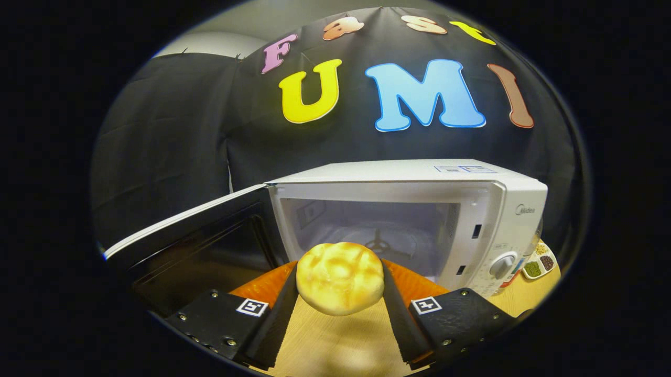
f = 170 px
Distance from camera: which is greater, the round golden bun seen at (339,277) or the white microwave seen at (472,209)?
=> the white microwave
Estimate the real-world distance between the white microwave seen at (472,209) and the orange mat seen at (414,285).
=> approx. 0.110 m
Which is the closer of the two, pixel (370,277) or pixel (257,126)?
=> pixel (370,277)
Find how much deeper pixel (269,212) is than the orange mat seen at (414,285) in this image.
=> approx. 0.153 m
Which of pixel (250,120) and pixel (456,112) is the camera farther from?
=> pixel (250,120)
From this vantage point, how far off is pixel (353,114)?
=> approx. 0.507 m
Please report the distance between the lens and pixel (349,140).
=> approx. 0.543 m
